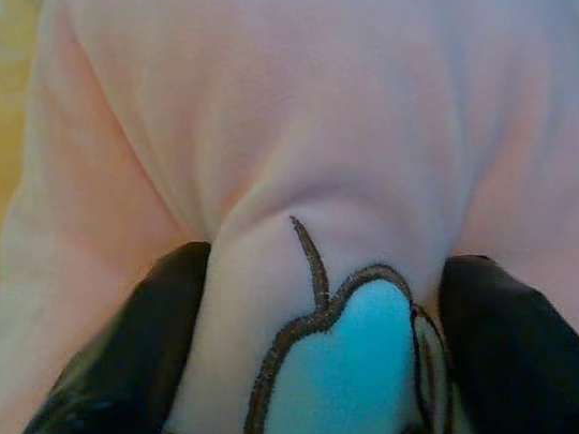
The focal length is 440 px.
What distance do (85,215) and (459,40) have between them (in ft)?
0.31

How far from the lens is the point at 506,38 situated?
0.299 ft

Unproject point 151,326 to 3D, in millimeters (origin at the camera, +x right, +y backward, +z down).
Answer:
(-22, -69, 17)

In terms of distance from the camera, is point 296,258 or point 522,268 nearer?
point 296,258

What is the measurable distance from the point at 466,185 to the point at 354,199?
0.094 ft

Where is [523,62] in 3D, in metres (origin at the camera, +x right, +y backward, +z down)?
(0.050, -0.094, -0.033)

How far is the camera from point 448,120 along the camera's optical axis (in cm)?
8.2

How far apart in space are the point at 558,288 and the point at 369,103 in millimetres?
66

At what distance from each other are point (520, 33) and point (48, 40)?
0.11 metres

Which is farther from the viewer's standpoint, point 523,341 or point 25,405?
point 25,405

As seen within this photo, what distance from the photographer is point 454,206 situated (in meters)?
0.09

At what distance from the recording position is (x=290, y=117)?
0.253 ft

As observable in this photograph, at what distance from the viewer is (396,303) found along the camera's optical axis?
0.07m

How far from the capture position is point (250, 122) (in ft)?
0.26

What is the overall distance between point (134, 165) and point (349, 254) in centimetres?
5.9

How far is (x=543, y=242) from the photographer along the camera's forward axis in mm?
103

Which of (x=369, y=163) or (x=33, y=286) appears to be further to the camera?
(x=33, y=286)

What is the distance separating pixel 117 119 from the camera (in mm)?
102

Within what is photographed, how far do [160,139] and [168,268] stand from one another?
0.03 metres

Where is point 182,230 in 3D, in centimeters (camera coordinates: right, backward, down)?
(-2.5, -10.4, 0.3)

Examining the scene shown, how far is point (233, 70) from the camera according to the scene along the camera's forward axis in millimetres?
79
